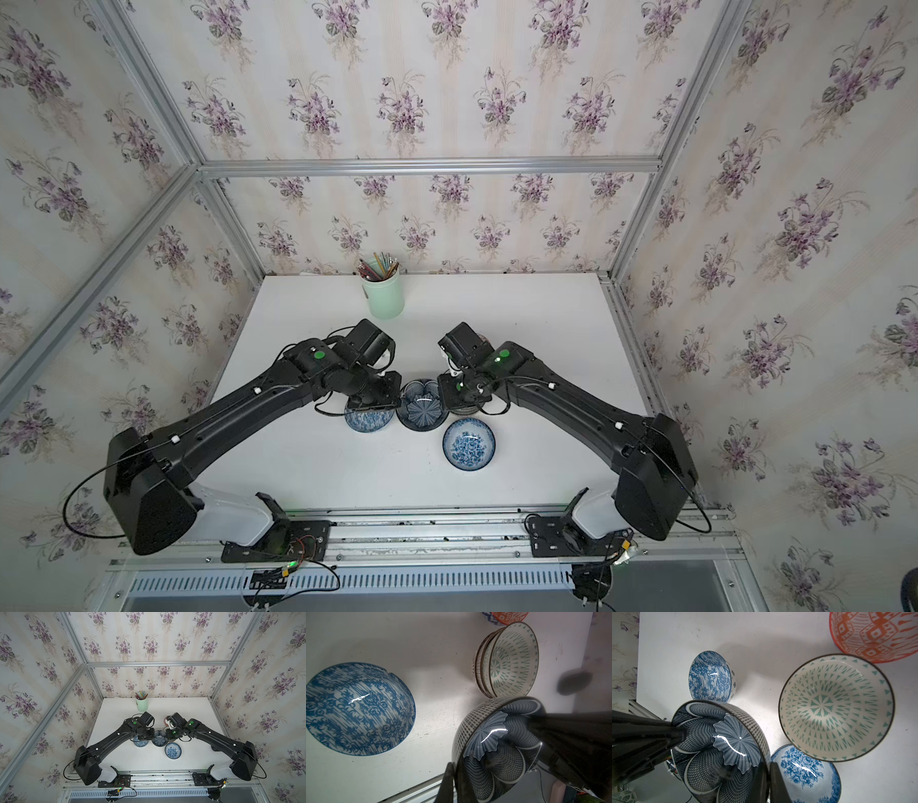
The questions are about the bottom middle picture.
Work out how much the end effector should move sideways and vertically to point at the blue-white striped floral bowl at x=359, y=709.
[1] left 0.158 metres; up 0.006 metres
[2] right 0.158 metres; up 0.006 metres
1
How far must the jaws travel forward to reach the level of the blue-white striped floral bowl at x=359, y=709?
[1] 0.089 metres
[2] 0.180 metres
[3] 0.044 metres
1
